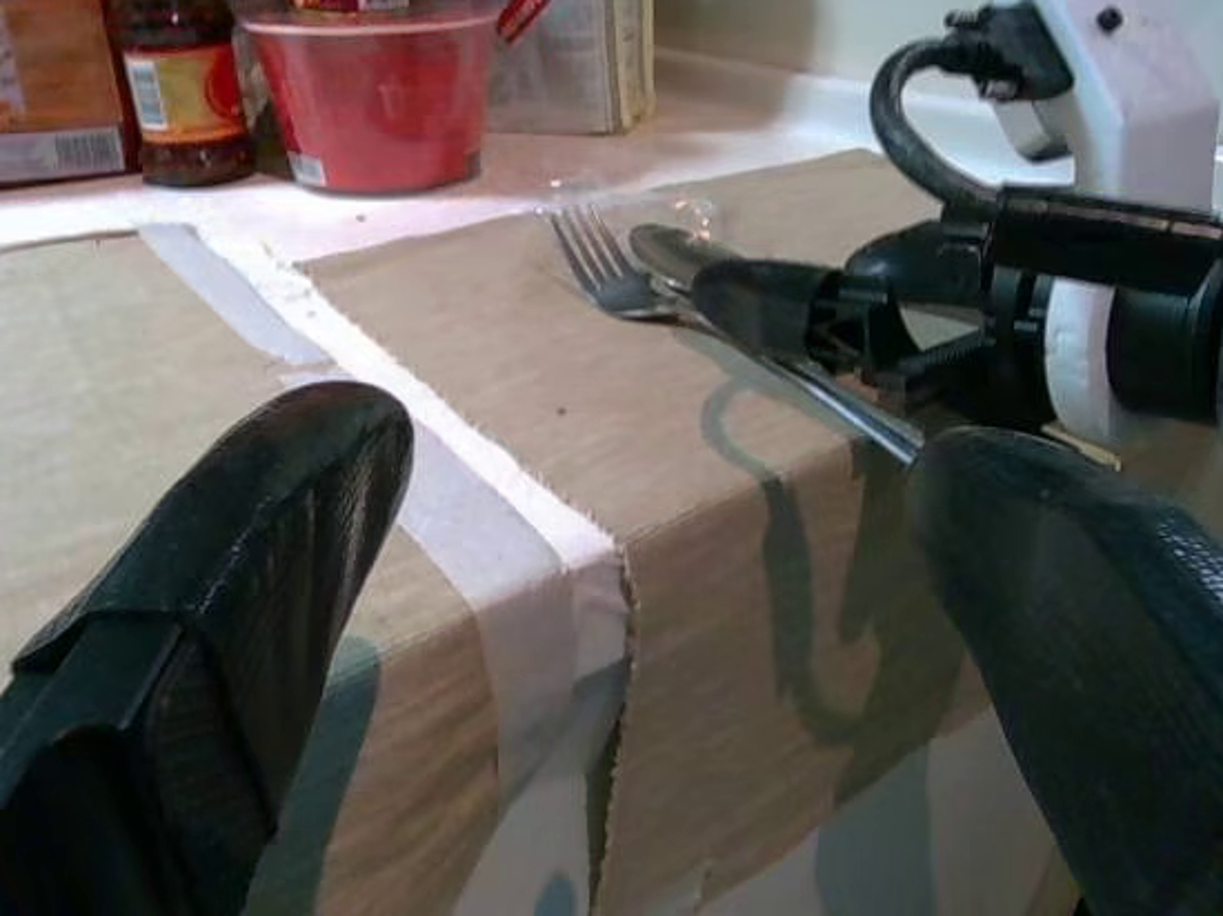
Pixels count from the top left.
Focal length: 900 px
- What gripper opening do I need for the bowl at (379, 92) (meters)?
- Close to 0.108 m.
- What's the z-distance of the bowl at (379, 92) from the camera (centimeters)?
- Depth: 44.0 cm.
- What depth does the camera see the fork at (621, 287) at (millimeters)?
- Around 332 mm.
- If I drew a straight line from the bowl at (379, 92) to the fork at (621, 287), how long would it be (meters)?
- roughly 0.190 m
